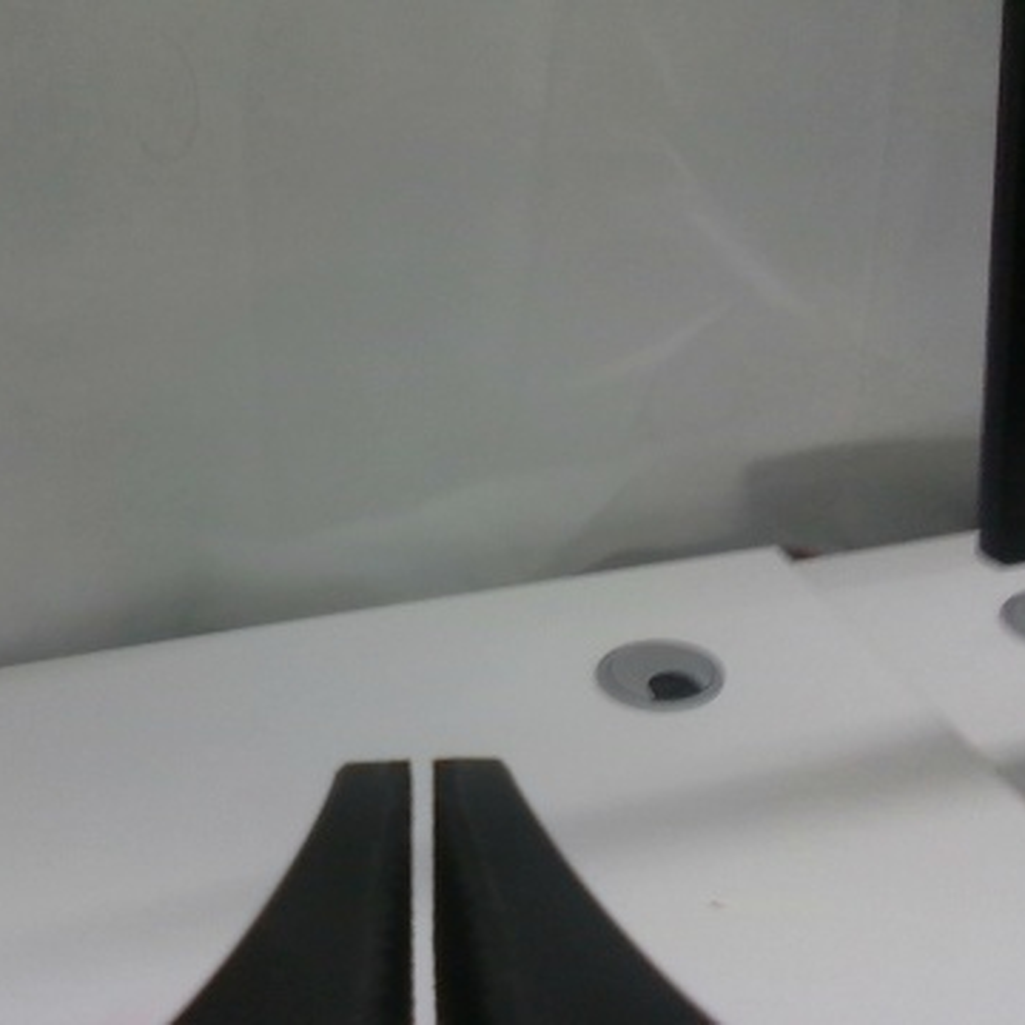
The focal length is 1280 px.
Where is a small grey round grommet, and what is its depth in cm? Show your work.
Location: (659, 673)
Edges: (596, 676), (721, 676)
Apparent size = 721 − 596 = 125 px
Real size ≈ 5.6 cm
Depth = focal length × real size ÷ apparent size = 1280 × 5.6 ÷ 125 = 57.3 cm
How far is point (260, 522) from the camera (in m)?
0.667
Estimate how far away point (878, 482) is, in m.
0.760
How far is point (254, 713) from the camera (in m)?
0.589
